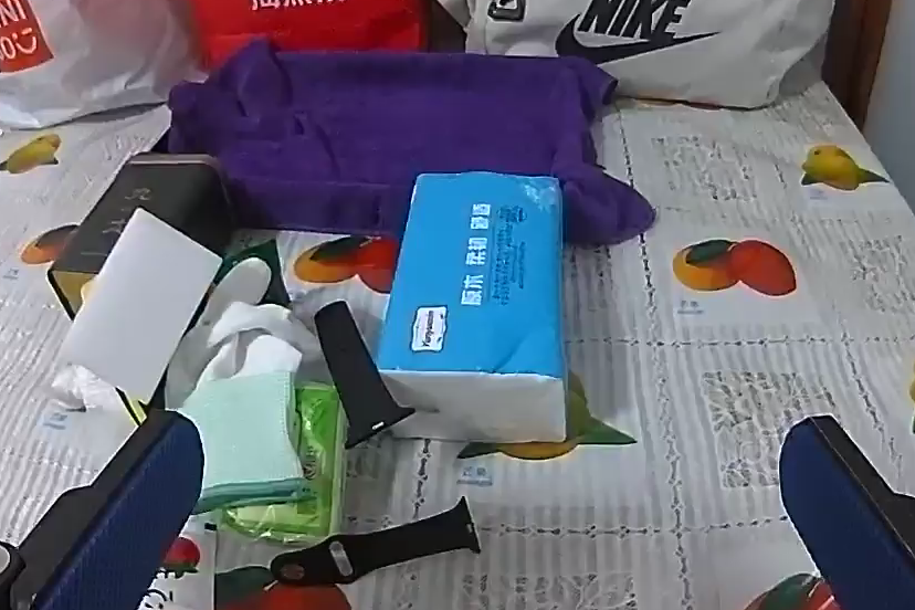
Query: A person stands across from the camera looking straight at it. To that person, is the grey Nike pouch on the left or right side of the blue tissue pack?
A) left B) right
Result: A
Query: If the camera wanted to lean toward the grey Nike pouch, which way would it lean, left or right?
A) right B) left
Result: A
Query: If the arm drove the camera straight at either of the grey Nike pouch or the blue tissue pack at the same speed, which would leave less time to stop before impact?
A) the blue tissue pack B) the grey Nike pouch
Result: A
Query: A vertical line starts at the photo's centre and slides sideways. To reach a side edge without ever crossing the purple cloth at column 315, row 136, which way should it slide, left or right?
A) right B) left
Result: A
Query: In a coordinate system for this image where y increases upward, would the blue tissue pack get a higher y value than the grey Nike pouch?
A) no B) yes
Result: A
